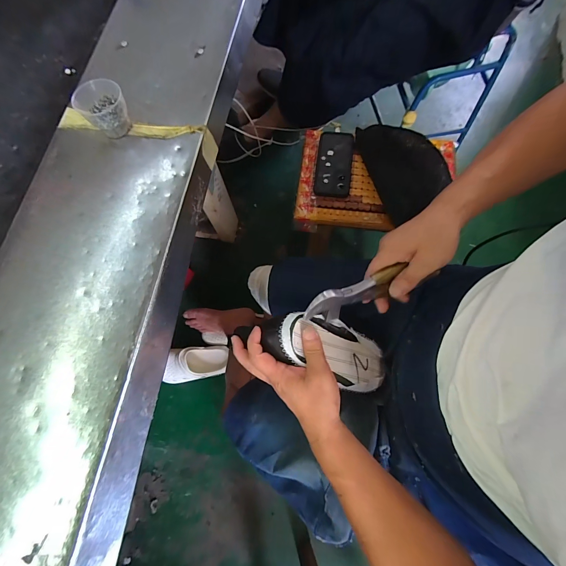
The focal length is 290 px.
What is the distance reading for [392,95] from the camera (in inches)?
48.86

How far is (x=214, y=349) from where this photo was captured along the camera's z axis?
100.3cm

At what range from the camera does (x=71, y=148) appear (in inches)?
17.10

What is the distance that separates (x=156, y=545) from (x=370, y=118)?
1.787 m

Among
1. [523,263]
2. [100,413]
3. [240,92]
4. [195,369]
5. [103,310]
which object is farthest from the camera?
[240,92]

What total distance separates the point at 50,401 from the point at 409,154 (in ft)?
2.514

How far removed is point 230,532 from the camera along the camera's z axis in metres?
0.913

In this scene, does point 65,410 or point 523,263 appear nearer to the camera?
point 523,263

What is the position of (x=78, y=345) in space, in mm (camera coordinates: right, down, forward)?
(-247, 76, 357)

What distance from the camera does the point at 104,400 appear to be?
0.338 metres

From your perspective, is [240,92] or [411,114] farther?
[240,92]

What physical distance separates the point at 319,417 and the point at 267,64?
141.1cm

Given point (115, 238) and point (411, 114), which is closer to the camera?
point (115, 238)

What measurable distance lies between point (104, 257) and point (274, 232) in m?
0.856

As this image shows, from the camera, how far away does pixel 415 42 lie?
2.436ft

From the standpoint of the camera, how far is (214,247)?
1135 mm

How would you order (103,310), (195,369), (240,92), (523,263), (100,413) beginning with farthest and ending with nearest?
(240,92) > (195,369) > (103,310) > (100,413) > (523,263)

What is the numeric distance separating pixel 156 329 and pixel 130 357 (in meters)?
0.043

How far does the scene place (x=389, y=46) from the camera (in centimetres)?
76.3

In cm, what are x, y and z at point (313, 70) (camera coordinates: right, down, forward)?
(8.9, -62.2, 86.1)

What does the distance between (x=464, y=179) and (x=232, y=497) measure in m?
1.065

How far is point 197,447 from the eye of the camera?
95.6 cm

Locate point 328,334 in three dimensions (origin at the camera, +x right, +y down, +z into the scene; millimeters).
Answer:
(62, 70, 398)
